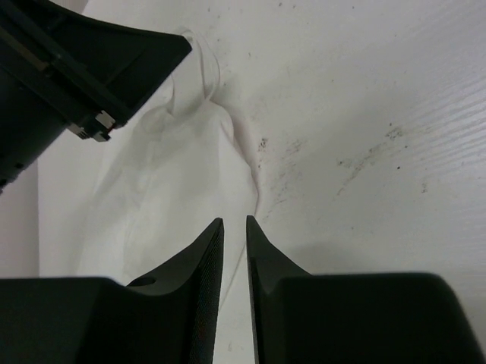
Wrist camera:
Looking at this photo, is the white garment at (153, 190) farther from the camera than point (410, 101)? Write 1 for yes and 0 for no.
1
Looking at this photo, is point (286, 251) farther from the camera than point (409, 81)? Write 1 for yes and 0 for no.
1
Looking at this photo, is point (472, 113) farther from the camera than point (163, 54)? Write 1 for yes and 0 for no.
0
At what distance from the camera does point (414, 56) appear? A rough figure will do.
about 16 centimeters
